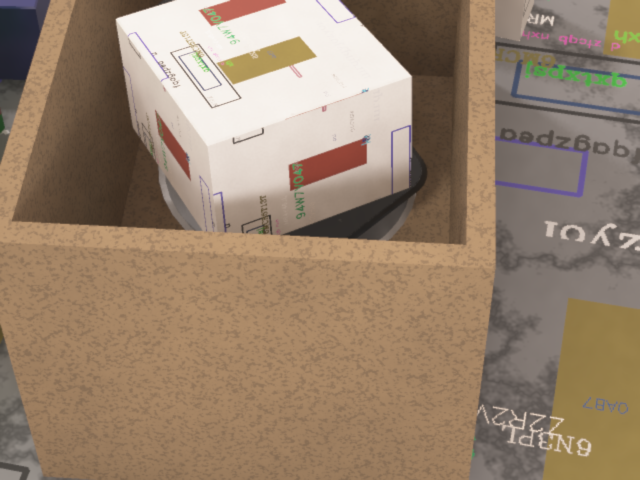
Please tell me whether the spot at [428, 89] or the box seen at [267, 109] is farther from the camera.
(A) the spot at [428, 89] (B) the box seen at [267, 109]
(A)
From this vantage point, how far off is the spot at [450, 134]?
(A) 84.1 centimetres (B) 46.4 centimetres (C) 25.6 centimetres
(A)
Please verify whether the lens is less than 90 centimetres from the spot at [147, 53].
(A) No (B) Yes
(B)
At what distance from the camera does the spot at [406, 106] appear?
(A) 123.4 centimetres (B) 61.5 centimetres
(B)
What is the depth value of the spot at [406, 198]?
(A) 109.4 centimetres (B) 69.8 centimetres
(B)
What's the distance from my viewpoint to the spot at [316, 458]?
(A) 32.2 centimetres (B) 66.6 centimetres (C) 284.9 centimetres (D) 137.7 centimetres
(B)
